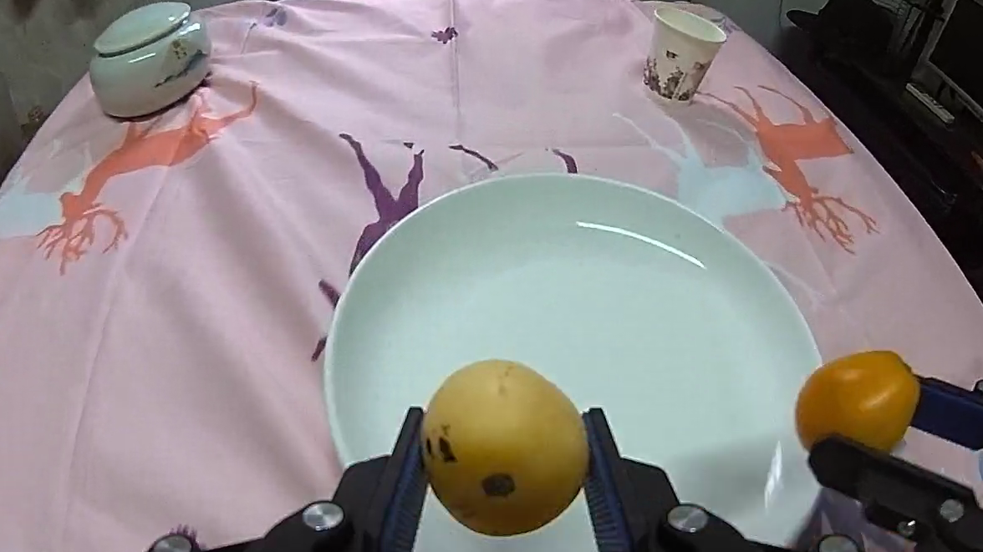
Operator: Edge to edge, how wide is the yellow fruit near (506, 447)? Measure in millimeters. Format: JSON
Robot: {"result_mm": 35}
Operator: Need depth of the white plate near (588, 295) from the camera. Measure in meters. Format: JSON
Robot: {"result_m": 0.294}
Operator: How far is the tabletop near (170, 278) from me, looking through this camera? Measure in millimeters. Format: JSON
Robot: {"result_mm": 276}
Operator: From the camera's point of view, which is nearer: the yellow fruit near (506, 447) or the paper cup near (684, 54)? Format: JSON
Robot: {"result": "yellow fruit"}
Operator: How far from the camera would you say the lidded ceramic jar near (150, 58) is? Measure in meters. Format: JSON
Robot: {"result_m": 0.357}
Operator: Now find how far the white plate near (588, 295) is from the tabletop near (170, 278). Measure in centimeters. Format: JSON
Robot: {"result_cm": 26.0}
